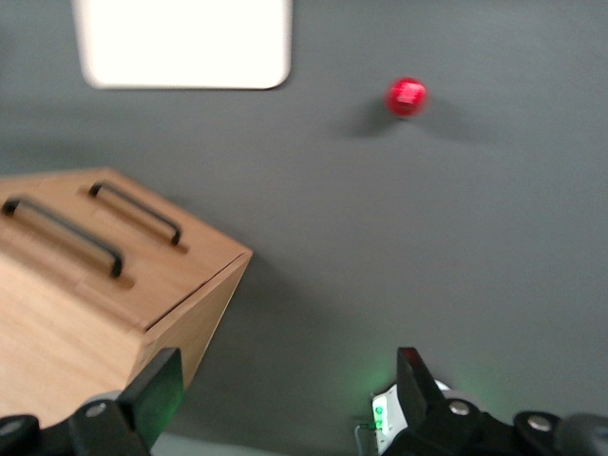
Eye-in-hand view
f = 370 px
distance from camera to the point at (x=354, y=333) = 72cm
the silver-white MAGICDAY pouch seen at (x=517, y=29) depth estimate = Can't see any silver-white MAGICDAY pouch
